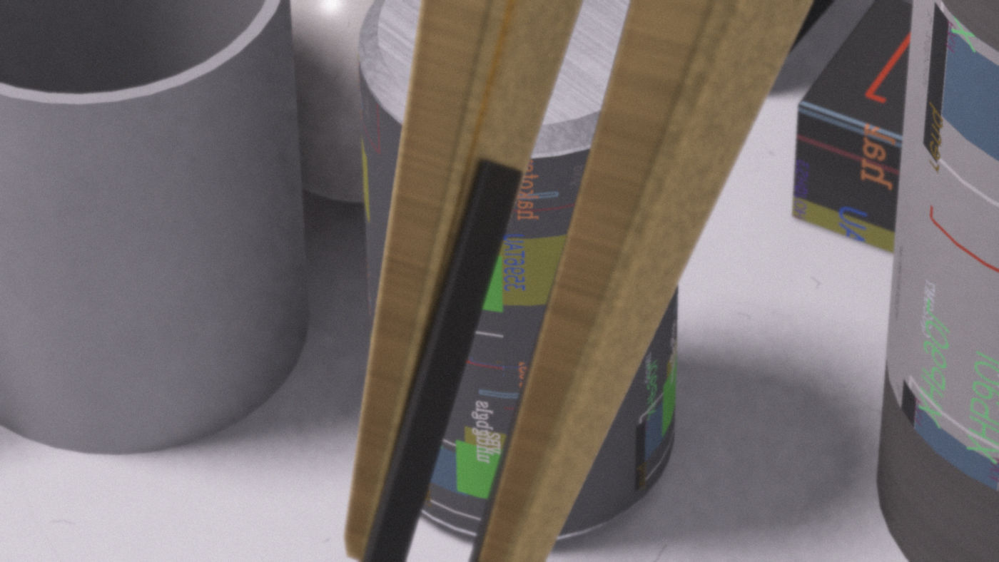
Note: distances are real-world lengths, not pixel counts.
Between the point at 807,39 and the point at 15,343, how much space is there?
22.5 centimetres

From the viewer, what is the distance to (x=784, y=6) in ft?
1.293

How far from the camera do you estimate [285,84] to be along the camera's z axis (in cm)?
89.2

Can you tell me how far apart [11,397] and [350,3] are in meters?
0.116

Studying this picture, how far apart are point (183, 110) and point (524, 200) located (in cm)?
7.9

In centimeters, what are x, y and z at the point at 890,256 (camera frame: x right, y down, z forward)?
(9.0, -0.6, 96.9)

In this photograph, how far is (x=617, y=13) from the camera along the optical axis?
33.27 inches

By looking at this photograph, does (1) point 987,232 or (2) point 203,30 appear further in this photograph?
(2) point 203,30

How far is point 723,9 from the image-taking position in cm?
38.7

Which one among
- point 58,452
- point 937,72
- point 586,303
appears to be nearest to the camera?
point 586,303

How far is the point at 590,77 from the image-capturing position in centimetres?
83.1

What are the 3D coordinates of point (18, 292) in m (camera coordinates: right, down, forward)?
(-0.103, 0.003, 0.896)

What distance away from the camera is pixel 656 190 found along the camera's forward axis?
39.0 cm

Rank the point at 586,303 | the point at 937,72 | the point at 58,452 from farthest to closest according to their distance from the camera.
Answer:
the point at 58,452 > the point at 937,72 > the point at 586,303

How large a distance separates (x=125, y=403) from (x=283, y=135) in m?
0.070

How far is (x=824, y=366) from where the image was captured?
94.4 centimetres

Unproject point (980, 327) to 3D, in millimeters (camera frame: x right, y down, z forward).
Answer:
(96, 9, 835)

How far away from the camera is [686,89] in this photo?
38.9 centimetres

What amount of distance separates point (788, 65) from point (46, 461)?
0.701 ft

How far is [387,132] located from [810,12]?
0.213 meters

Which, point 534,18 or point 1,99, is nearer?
point 534,18

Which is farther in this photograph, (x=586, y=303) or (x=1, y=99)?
(x=1, y=99)

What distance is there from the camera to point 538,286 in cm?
84.7
